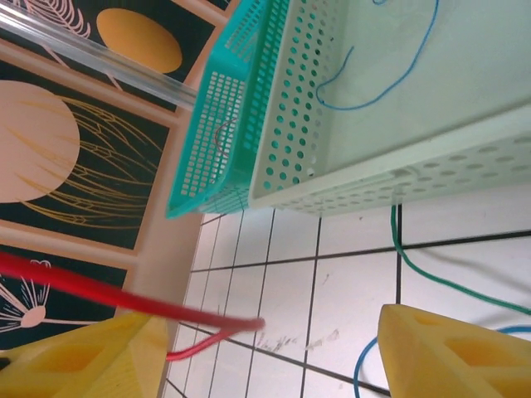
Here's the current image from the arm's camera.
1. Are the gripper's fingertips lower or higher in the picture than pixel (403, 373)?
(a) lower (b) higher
(b) higher
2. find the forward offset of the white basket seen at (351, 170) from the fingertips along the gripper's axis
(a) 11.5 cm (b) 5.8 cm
(a) 11.5 cm
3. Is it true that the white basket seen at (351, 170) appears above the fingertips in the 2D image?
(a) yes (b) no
(a) yes
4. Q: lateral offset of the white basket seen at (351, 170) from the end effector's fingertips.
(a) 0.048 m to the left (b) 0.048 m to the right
(b) 0.048 m to the right
